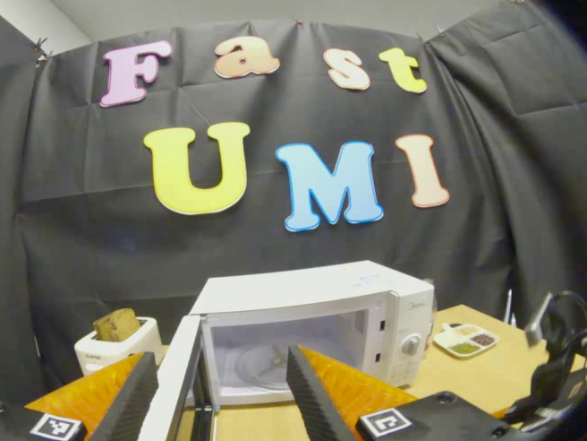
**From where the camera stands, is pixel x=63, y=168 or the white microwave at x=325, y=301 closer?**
the white microwave at x=325, y=301

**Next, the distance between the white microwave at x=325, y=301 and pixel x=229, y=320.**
16.5cm

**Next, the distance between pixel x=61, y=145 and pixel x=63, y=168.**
11.2cm

